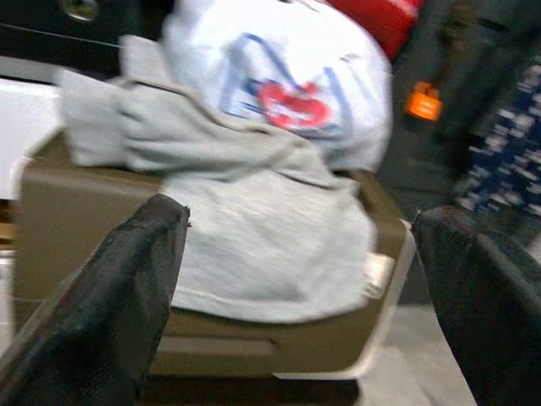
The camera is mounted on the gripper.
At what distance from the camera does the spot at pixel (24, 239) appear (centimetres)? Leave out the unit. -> 29.2
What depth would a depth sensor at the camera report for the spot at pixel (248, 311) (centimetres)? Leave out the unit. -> 31.7
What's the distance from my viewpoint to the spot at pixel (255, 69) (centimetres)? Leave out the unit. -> 37.9
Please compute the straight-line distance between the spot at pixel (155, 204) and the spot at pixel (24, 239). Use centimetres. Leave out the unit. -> 27.2
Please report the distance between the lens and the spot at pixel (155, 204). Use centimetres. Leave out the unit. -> 8.9
